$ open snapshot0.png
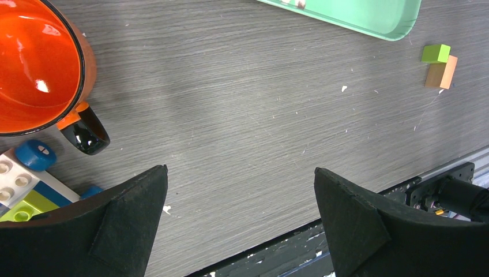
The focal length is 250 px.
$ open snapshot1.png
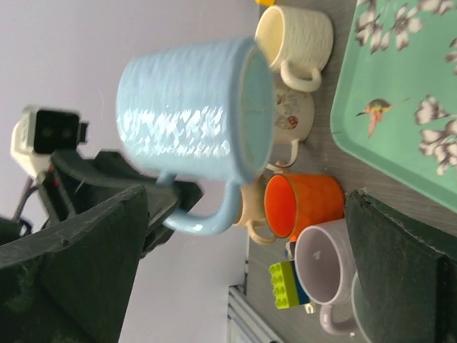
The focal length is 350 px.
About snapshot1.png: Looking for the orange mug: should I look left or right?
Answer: right
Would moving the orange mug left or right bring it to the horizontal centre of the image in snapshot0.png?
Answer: right
